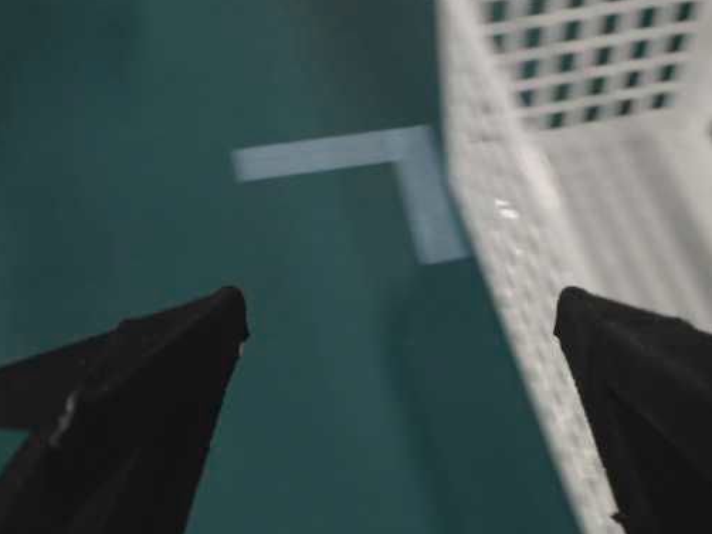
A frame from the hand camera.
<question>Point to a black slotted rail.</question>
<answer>black slotted rail not found</answer>
<question>Locate any basket wall with one point.</question>
<answer>(522, 252)</answer>
